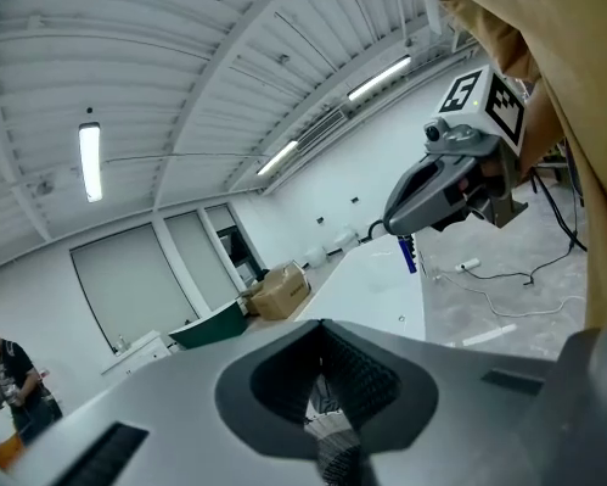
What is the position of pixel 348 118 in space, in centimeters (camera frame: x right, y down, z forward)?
(95.3, -271.4, 345.0)

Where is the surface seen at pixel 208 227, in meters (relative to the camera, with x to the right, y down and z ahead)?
(-2.047, -0.325, 3.754)

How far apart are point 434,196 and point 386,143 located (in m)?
4.271

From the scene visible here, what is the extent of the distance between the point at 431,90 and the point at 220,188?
5088mm

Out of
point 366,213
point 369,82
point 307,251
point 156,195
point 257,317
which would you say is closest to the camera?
point 369,82

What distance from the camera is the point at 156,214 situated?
9.929ft

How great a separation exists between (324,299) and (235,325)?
2.274 m

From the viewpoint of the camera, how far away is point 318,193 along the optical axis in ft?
15.275

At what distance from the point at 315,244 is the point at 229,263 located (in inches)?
95.70

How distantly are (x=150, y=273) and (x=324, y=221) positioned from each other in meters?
4.035

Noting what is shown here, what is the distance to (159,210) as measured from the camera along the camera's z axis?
3.094m

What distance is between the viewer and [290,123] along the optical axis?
109.25 inches

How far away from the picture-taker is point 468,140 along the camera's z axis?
0.389ft

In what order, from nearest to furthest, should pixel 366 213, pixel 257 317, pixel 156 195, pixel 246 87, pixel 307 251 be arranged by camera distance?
pixel 246 87, pixel 156 195, pixel 257 317, pixel 366 213, pixel 307 251

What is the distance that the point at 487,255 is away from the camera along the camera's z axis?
1282 mm

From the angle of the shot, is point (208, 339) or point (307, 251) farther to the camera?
point (307, 251)

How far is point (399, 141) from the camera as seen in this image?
3.302m

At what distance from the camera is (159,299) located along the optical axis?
8.953 ft

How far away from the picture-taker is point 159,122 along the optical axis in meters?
1.595

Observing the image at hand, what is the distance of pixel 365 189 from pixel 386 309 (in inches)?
129.09

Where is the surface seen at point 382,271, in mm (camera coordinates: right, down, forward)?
(781, 285, 1724)

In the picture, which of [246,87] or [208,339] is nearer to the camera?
[246,87]
